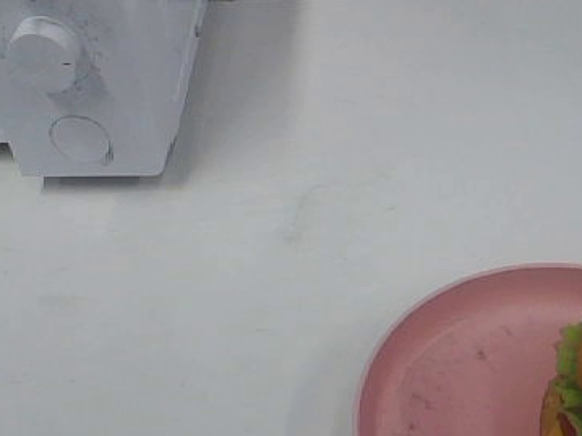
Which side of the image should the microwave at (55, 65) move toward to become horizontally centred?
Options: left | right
right
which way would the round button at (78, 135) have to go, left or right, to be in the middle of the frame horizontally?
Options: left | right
right
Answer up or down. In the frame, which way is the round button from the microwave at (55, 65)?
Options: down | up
down
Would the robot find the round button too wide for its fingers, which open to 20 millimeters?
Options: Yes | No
Yes
